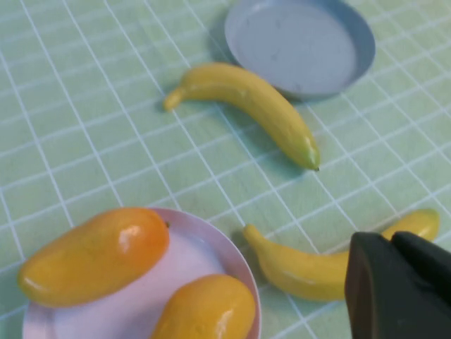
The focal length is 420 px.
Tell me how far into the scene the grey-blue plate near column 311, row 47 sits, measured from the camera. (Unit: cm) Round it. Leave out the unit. 52
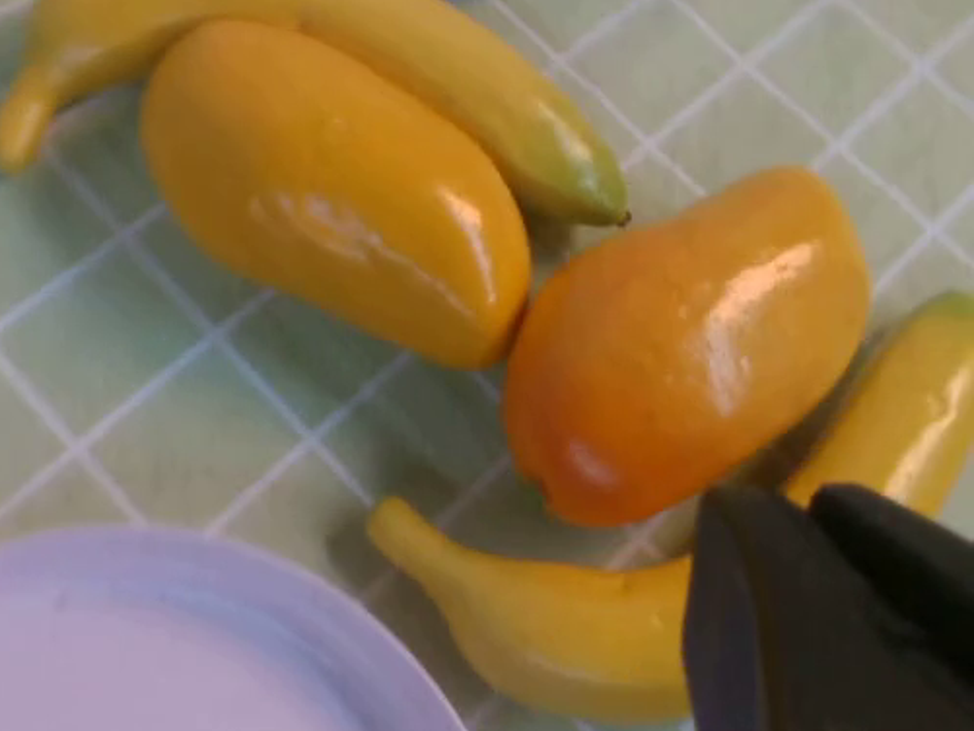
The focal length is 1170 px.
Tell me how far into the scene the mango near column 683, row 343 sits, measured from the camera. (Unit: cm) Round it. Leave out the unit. 28
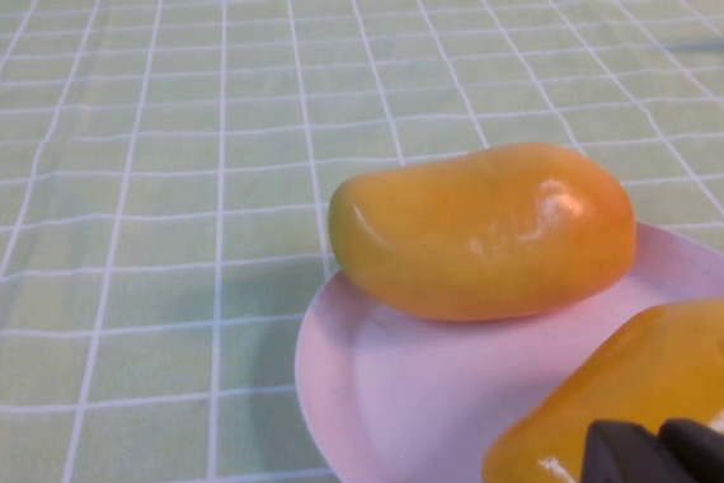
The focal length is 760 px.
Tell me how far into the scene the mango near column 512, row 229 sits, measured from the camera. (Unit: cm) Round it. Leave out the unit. 27
